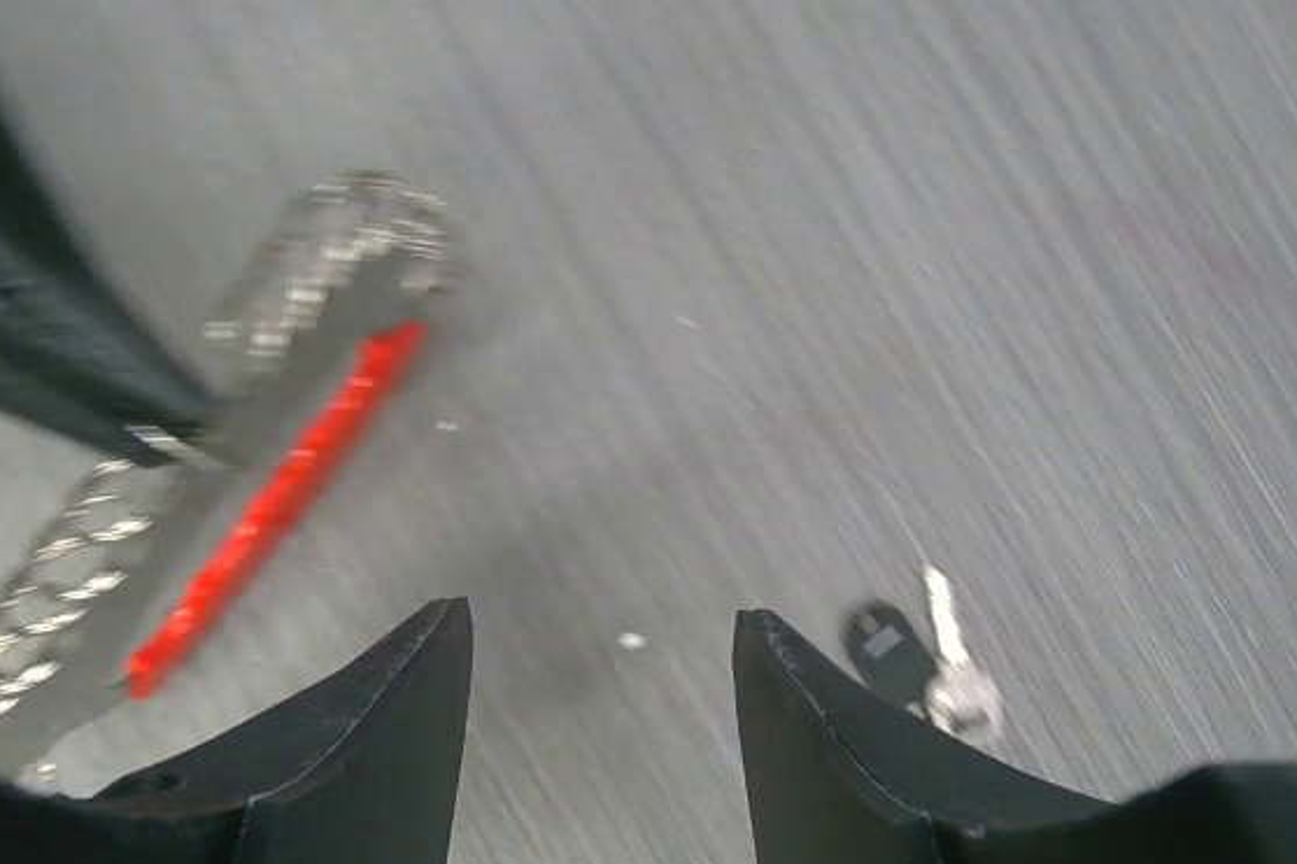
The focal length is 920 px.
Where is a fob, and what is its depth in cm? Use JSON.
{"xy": [886, 648], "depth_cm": 27.0}
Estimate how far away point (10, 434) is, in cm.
23.7
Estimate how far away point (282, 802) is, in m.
0.07
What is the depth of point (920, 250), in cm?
28.9
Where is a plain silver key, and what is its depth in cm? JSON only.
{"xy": [965, 702], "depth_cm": 27.1}
